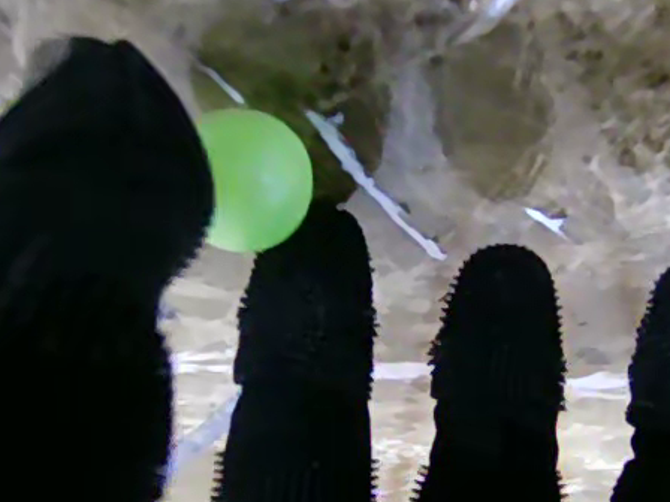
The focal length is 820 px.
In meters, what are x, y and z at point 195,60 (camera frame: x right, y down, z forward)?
(-0.018, -0.024, 0.113)

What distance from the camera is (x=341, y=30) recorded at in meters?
0.107

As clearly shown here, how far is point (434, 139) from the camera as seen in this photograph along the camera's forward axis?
122 mm

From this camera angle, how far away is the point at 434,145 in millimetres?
123

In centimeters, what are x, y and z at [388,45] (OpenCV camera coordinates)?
(0.7, -2.6, 10.8)

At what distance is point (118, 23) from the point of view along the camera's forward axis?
0.109 m

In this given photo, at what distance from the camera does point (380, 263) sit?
0.151 meters

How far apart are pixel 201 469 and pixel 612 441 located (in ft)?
0.432

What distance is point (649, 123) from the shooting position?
116mm

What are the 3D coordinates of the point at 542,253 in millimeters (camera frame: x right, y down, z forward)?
(38, 1, 146)

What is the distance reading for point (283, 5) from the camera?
10.4cm

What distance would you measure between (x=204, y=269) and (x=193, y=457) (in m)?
0.118

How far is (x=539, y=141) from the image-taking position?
121 millimetres

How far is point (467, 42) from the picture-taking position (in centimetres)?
10.7
